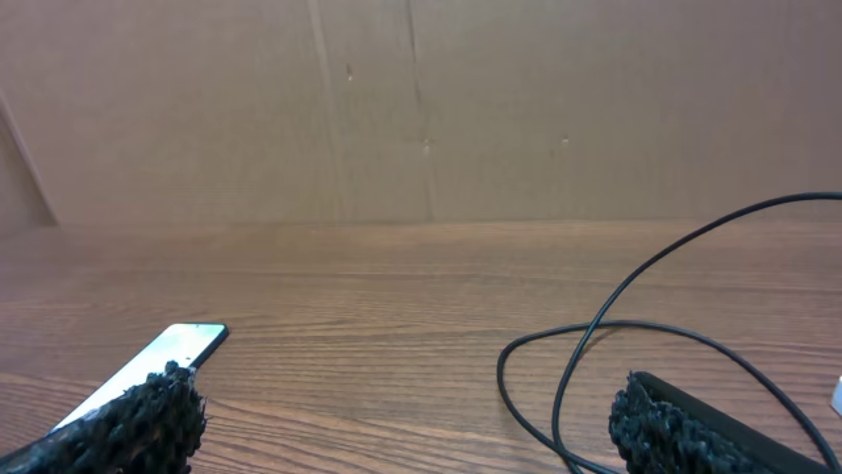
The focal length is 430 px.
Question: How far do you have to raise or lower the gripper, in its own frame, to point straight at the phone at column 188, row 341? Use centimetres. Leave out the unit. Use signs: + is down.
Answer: 20.8

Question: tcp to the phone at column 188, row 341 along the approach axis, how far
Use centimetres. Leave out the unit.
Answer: 27.5

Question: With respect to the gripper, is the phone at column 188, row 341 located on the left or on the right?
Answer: left

